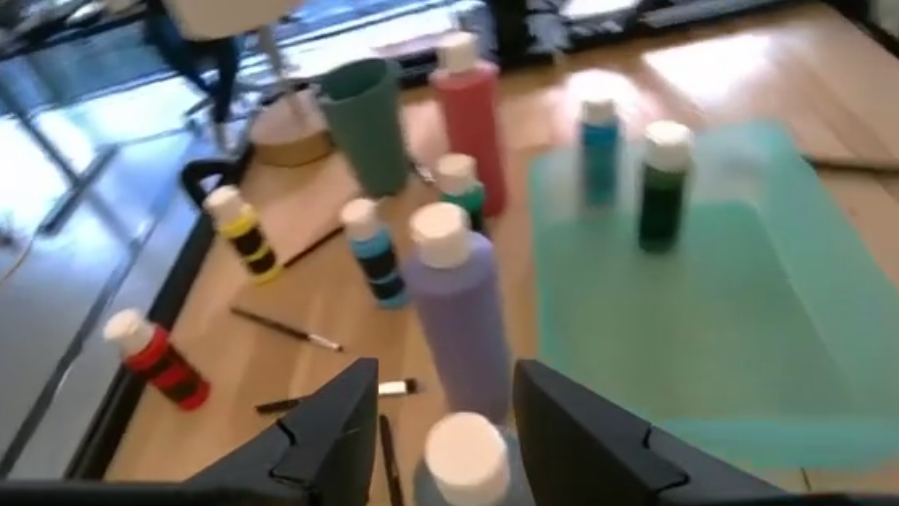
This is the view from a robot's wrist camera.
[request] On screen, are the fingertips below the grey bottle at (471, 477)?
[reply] no
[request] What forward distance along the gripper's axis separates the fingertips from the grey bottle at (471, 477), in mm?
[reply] roughly 41 millimeters
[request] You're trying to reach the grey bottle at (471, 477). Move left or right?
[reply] right
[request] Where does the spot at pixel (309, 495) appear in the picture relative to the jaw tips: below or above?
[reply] below
